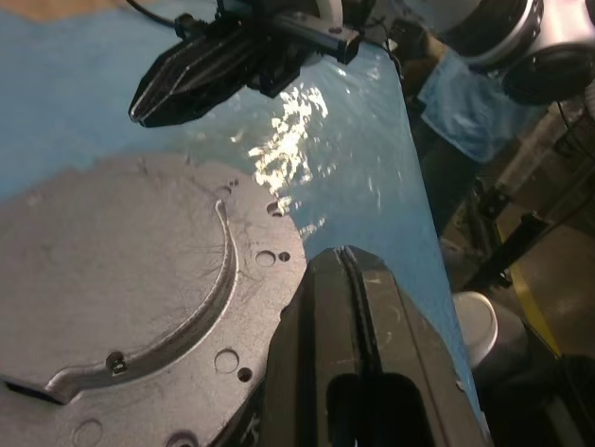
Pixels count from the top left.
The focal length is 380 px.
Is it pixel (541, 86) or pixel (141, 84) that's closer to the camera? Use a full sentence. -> In this photo, of pixel (541, 86) and pixel (141, 84), the one closer to the camera is pixel (141, 84).
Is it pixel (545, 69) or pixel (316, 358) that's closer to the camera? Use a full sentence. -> In this photo, of pixel (545, 69) and pixel (316, 358), the one closer to the camera is pixel (316, 358).
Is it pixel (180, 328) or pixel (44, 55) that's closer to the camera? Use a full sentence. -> In this photo, of pixel (180, 328) and pixel (44, 55), the one closer to the camera is pixel (180, 328).
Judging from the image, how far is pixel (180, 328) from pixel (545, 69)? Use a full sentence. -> The vector from pixel (180, 328) to pixel (545, 69) has a length of 28.2 centimetres.
